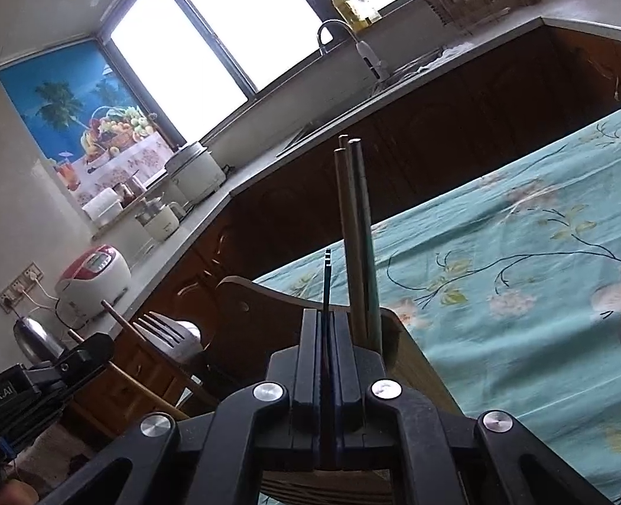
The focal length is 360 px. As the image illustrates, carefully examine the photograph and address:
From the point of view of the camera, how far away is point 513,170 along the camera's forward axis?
40.6cm

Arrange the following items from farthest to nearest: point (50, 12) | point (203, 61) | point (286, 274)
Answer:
point (203, 61) > point (50, 12) > point (286, 274)

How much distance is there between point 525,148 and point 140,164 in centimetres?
204.4

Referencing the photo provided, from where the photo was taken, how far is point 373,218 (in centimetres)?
143.1

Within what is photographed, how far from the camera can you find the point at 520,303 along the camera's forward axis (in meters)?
0.267

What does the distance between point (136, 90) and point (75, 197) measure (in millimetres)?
953

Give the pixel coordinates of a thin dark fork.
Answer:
[327, 269]

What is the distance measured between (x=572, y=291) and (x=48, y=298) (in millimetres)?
1667

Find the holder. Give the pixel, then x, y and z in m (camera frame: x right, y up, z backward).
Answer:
[247,298], at (-0.031, -0.023, -0.179)

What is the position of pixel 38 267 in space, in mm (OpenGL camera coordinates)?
(-1165, -89, -1244)

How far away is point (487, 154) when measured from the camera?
3.747ft

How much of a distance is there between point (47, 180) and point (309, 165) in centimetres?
125.9

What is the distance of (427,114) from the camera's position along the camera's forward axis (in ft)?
3.681

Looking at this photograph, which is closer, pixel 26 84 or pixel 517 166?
pixel 517 166

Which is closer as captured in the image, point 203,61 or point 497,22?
point 497,22

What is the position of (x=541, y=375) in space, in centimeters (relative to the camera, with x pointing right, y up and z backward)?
(15.8, -8.9, -20.5)

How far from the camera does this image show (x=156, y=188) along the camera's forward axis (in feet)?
6.047

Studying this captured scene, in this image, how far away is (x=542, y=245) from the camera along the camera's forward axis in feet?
0.959

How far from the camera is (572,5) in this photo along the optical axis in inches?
26.83
